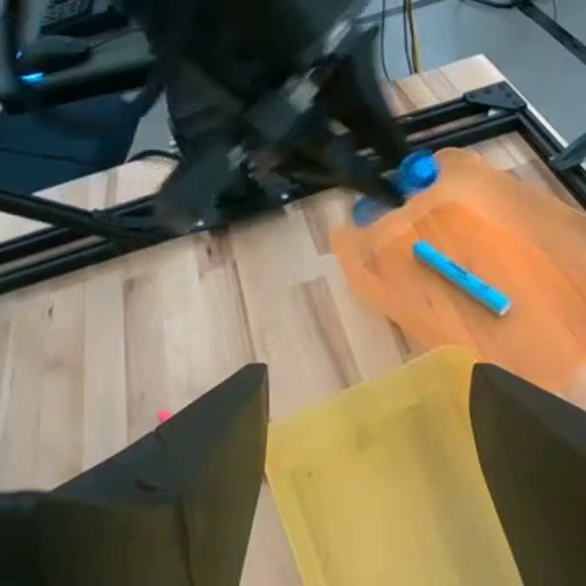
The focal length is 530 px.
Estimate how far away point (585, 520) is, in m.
0.068
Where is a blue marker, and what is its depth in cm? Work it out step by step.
Location: (479, 290)
Opposite edges: (416, 245), (507, 310)
Size in the image = sqrt((507 - 416)**2 + (310 - 245)**2) = 112 px
Real size ~ 11.8 cm
Depth = focal length * real size / size in the image = 530 * 11.8 / 112 = 55.8 cm
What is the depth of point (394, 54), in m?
2.375
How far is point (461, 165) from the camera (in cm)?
58.1
